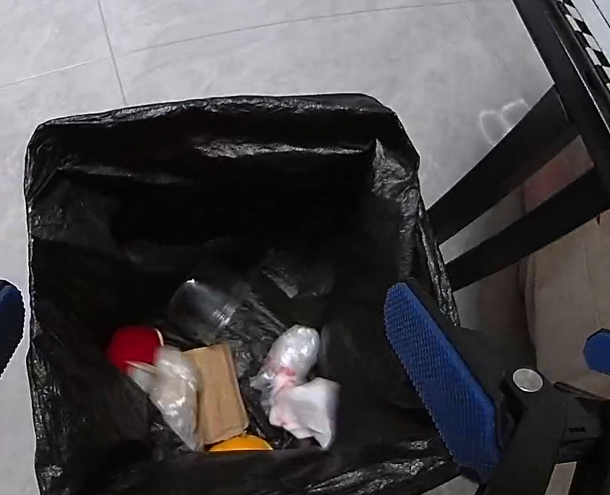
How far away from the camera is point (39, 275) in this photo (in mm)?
282

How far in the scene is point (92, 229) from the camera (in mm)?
324

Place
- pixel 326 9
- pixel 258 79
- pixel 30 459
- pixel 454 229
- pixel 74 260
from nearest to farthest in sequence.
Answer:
1. pixel 74 260
2. pixel 454 229
3. pixel 30 459
4. pixel 258 79
5. pixel 326 9

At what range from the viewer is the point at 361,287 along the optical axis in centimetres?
38.1

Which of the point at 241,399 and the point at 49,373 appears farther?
the point at 241,399

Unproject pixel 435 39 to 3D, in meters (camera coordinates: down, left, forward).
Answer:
(-0.382, -0.268, 0.770)

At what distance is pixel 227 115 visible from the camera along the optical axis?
0.34 m

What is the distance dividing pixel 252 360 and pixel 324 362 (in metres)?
0.08

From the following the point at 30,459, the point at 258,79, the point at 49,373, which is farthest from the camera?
the point at 258,79

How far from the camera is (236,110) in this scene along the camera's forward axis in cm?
33.7

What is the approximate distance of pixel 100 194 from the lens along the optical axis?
0.35 meters

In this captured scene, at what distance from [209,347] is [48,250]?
211mm

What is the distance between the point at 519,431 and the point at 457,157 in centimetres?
66.8

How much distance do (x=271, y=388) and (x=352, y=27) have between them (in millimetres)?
608

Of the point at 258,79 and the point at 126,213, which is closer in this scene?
the point at 126,213

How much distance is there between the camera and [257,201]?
0.41 metres

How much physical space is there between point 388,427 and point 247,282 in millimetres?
226

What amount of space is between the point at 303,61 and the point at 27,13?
0.49 meters

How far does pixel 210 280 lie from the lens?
17.89 inches

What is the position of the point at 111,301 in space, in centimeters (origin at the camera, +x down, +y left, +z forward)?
(5.4, 17.4, 38.4)

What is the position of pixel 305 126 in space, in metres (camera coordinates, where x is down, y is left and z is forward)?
(-0.097, -0.002, 0.352)

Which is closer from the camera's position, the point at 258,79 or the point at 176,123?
the point at 176,123

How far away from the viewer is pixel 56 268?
30.1 cm
